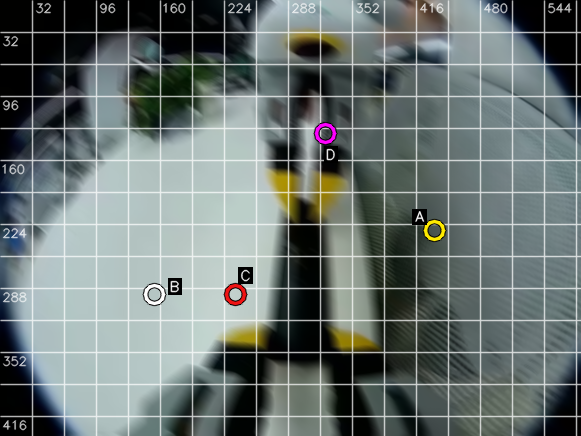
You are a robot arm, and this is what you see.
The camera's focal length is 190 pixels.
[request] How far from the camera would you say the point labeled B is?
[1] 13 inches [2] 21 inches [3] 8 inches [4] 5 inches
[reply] 4
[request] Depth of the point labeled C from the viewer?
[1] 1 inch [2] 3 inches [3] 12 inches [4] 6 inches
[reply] 4
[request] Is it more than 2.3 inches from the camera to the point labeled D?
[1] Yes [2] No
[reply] 1
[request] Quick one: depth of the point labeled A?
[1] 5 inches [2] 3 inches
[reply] 1
